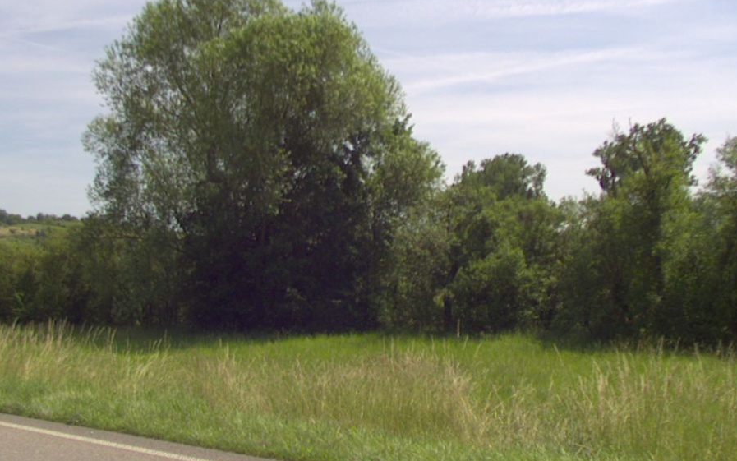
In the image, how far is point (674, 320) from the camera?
85.5ft

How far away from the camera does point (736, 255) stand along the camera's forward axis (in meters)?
25.8

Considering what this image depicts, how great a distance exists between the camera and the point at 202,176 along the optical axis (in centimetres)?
3705

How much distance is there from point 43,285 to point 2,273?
8.87 ft

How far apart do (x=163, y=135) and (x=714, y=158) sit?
23453 millimetres

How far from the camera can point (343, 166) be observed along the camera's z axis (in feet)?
108

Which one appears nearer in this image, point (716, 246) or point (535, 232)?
point (716, 246)

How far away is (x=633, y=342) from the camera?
1062 inches

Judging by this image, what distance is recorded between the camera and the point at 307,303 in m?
34.0

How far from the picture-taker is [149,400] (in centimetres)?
1093

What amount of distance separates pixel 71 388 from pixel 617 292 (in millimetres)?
20600

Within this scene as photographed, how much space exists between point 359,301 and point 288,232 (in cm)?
396

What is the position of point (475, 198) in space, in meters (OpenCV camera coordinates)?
(4.16, -1.21, 33.12)

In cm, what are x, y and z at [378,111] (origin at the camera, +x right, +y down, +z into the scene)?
(33, -467, 3360)

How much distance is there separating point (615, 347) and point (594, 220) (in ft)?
14.1

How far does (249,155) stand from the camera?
94.4 feet

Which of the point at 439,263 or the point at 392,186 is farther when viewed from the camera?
the point at 392,186

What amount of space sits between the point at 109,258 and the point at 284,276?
10540 mm

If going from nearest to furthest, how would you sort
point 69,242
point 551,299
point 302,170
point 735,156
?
point 735,156, point 551,299, point 302,170, point 69,242

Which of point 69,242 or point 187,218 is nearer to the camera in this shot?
point 187,218

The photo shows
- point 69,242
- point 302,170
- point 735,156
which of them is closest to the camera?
point 735,156

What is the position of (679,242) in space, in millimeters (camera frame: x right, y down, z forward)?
(9377, 377, 25973)

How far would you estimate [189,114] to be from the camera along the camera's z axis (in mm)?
35039
